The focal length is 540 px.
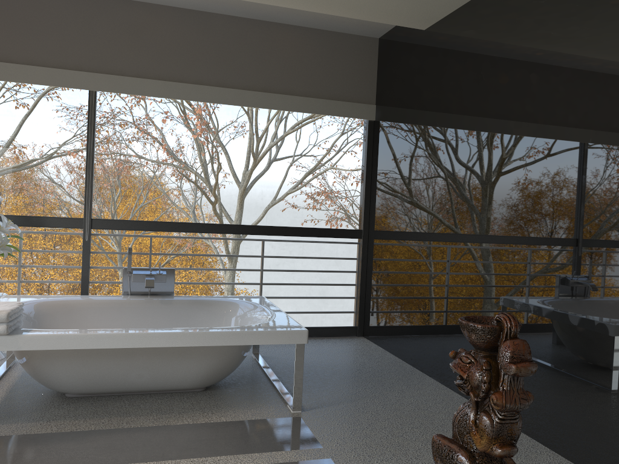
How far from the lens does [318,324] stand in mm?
7105

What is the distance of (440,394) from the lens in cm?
372

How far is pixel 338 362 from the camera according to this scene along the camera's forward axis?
443 cm

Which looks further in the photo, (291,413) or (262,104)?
(262,104)

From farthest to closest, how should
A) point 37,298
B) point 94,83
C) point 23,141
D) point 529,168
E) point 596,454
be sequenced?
point 23,141
point 94,83
point 37,298
point 529,168
point 596,454

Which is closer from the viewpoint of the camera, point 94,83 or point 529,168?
point 529,168

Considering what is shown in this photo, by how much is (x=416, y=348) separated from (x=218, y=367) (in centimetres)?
173

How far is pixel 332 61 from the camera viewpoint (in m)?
5.21

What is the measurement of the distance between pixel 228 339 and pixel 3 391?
5.01 ft

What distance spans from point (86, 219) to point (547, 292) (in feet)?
12.0

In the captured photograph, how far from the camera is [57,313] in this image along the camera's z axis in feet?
12.6

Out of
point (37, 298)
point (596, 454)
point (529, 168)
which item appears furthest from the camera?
point (37, 298)

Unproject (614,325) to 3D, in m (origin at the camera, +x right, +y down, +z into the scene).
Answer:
(1.44, 0.47, 2.53)

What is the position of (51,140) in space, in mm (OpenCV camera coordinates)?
(-3038, -1016, 6316)

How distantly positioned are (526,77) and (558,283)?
1.24 meters

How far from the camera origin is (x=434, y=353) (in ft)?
13.4

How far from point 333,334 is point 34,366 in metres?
2.90

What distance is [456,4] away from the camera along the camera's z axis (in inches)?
153

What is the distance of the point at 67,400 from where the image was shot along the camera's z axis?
129 inches

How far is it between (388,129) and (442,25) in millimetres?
1123

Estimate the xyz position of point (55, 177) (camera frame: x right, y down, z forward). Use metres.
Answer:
(-2.99, -0.58, 6.30)

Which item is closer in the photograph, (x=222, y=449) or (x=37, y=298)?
(x=222, y=449)

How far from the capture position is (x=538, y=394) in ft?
9.83
